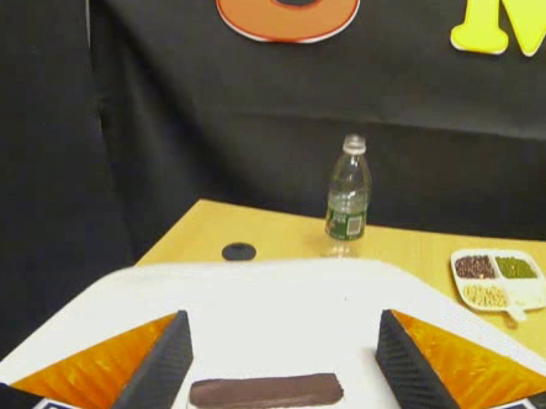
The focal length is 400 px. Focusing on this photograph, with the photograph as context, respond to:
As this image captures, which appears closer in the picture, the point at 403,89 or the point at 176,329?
the point at 176,329

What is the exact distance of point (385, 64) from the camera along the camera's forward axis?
1.991ft

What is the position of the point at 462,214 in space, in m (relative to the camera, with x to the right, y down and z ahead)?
(0.370, 0.032, 0.709)

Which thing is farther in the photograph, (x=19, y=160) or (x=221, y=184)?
(x=221, y=184)

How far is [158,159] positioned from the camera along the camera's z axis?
31.12 inches

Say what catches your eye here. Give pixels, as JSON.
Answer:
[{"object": "water bottle", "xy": [348, 192]}]

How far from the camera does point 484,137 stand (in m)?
0.625

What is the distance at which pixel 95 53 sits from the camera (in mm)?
674

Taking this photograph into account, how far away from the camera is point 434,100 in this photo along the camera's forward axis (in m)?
0.618

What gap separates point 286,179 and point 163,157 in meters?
0.263

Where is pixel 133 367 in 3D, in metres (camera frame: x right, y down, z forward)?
(-0.045, 0.061, 0.112)

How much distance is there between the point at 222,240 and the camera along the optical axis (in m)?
0.664

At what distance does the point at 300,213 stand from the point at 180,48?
1.398ft

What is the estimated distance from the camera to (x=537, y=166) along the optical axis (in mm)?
624

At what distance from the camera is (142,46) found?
0.664 meters

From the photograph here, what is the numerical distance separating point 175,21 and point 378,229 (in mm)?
560

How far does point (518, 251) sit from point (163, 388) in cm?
60.1
